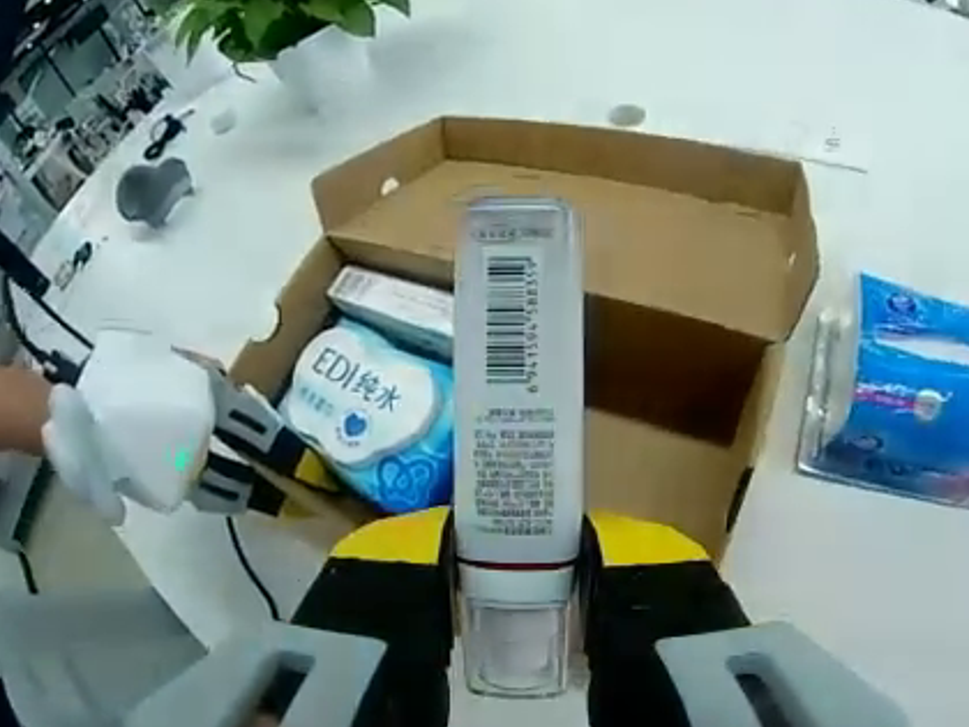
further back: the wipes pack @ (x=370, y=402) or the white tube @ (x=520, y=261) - The wipes pack
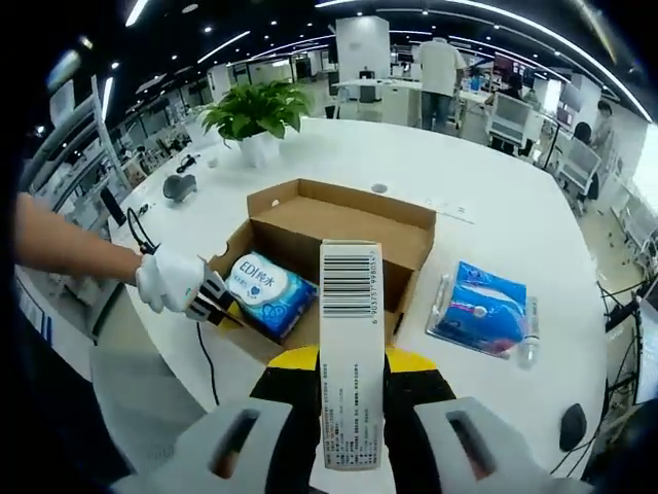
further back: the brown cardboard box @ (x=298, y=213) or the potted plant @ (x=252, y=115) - The potted plant
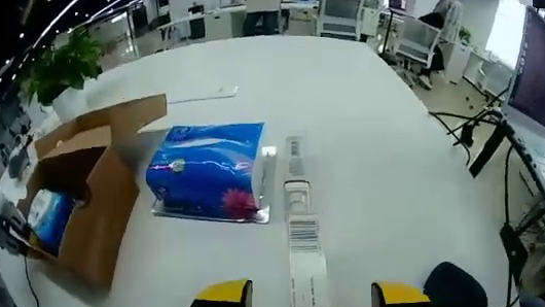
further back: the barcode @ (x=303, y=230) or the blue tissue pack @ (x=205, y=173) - The blue tissue pack
